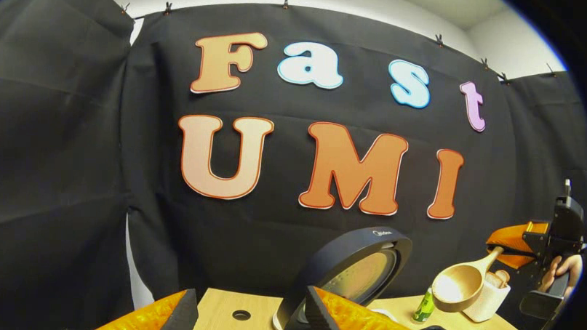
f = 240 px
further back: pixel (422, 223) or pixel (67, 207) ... Pixel (422, 223).
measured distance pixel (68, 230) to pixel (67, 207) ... 79 mm.
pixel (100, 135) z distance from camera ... 608 mm.
